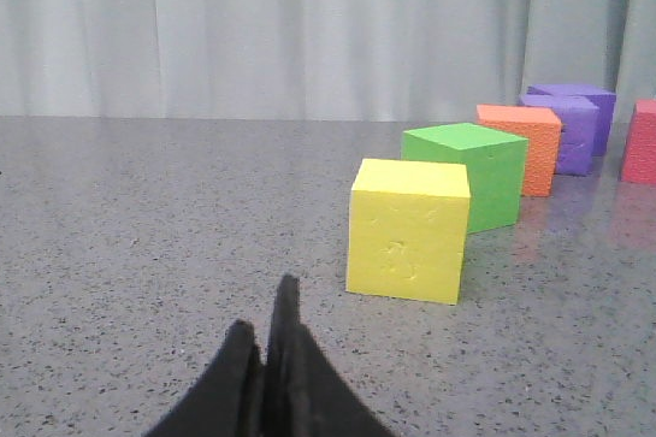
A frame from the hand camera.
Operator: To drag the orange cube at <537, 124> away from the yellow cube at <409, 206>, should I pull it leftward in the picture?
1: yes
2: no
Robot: 2
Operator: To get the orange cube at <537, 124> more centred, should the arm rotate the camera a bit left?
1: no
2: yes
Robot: 1
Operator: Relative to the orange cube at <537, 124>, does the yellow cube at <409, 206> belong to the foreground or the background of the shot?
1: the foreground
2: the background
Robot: 1
